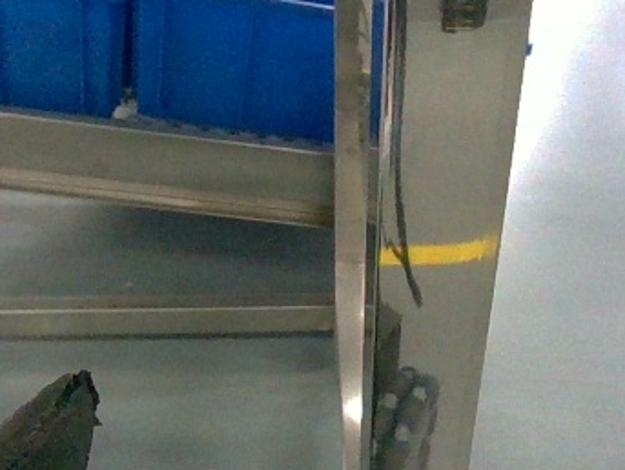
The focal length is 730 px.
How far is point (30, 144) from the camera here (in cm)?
86.7

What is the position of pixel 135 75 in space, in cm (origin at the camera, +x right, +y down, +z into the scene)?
(-21.6, -19.5, 88.6)

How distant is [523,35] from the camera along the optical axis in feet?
0.61

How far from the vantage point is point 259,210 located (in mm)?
921

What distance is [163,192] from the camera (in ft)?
2.97

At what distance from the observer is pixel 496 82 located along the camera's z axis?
193 mm

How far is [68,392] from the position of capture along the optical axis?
93mm

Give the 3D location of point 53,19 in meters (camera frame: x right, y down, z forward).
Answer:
(-0.298, -0.249, 0.833)

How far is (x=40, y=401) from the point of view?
0.09 meters

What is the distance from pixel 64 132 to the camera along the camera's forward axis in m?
0.86

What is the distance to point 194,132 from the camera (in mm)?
887
